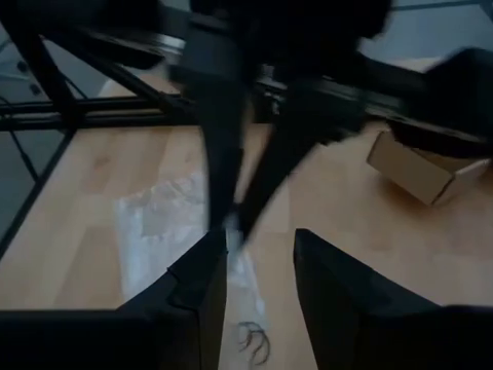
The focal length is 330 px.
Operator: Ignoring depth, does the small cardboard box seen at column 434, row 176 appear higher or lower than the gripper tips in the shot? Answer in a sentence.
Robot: The small cardboard box seen at column 434, row 176 is higher in the shot.
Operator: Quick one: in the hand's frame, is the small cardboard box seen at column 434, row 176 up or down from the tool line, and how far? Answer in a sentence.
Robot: Move the gripper 2.8 inches down.
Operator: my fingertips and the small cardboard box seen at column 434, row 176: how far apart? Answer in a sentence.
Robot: That's about 14.6 inches.
